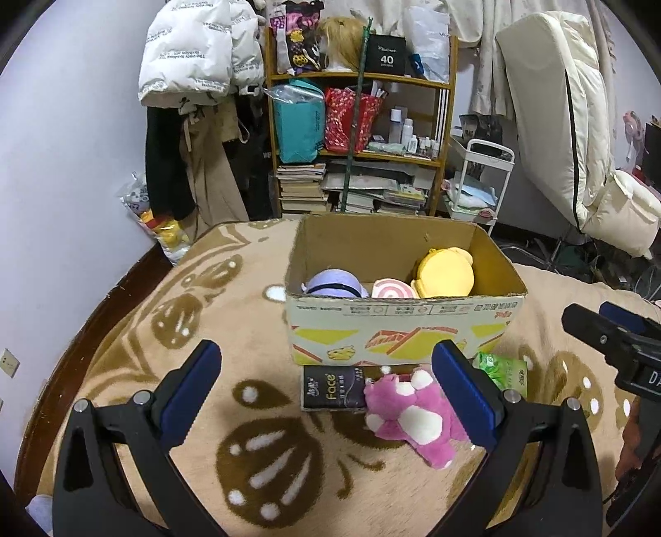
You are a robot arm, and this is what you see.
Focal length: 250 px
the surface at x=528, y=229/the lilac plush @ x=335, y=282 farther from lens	The surface at x=528, y=229.
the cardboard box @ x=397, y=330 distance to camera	22.1 cm.
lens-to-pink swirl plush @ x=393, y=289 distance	28.1 cm.
